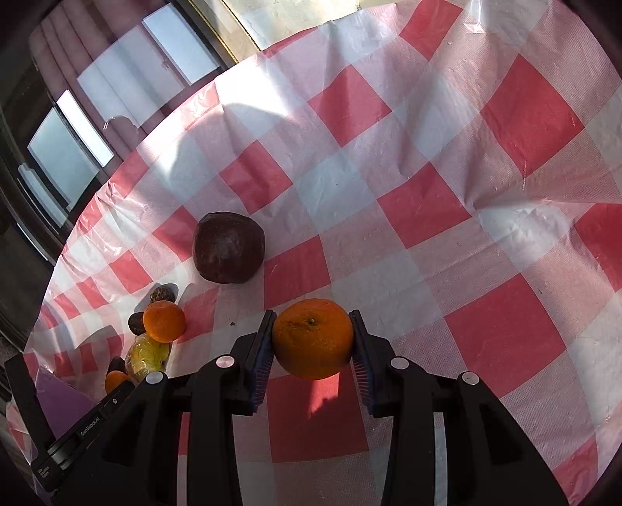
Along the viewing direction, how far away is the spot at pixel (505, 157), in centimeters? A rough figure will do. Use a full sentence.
The estimated depth of the spot at pixel (505, 157) from the camera is 10 centimeters.
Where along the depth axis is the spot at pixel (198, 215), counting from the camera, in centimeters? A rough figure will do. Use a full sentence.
As far as I can tell, the spot at pixel (198, 215) is 23 centimeters from the camera.
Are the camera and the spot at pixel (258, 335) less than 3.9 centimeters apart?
no
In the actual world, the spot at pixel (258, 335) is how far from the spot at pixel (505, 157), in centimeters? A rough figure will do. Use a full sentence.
Measured in 3D, the distance from the spot at pixel (258, 335) to the spot at pixel (505, 157) is 17 centimeters.
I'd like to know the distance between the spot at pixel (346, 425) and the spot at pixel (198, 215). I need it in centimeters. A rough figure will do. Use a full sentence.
A straight line from the spot at pixel (346, 425) to the spot at pixel (198, 215) would be 23 centimeters long.
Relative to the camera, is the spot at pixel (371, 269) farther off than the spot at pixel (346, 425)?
yes
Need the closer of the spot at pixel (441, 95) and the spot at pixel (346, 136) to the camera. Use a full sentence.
When the spot at pixel (441, 95) and the spot at pixel (346, 136) are compared by distance to the camera, the closer is the spot at pixel (441, 95).
